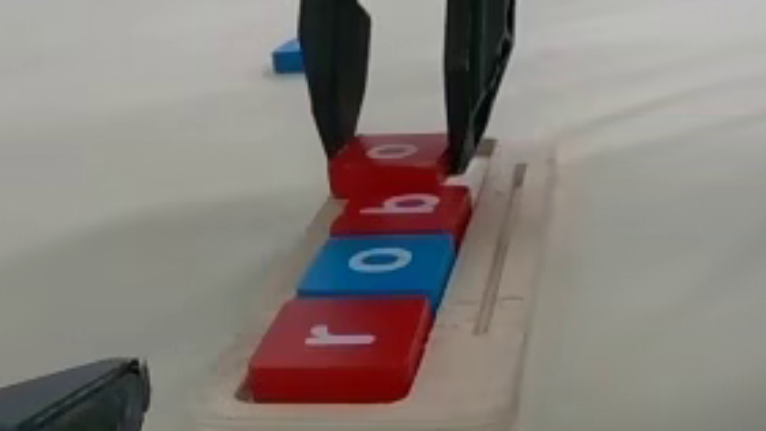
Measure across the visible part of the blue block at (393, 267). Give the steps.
Actual span ~ 3.2 cm
Opposite edges: (314, 260), (450, 272)
Span in the image = sqrt((450 - 314)**2 + (272 - 260)**2) = 137 px
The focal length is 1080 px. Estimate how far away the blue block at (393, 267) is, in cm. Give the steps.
Distance from the camera = focal length * actual span / span in the image = 1080 * 3.2 / 137 = 25.2 cm
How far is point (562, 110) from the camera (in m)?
0.357
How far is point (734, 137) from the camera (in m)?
0.324
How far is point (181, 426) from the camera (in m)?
0.205
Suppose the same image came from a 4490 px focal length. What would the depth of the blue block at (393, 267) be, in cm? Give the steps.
Distance from the camera = focal length * actual span / span in the image = 4490 * 3.2 / 137 = 104.9 cm
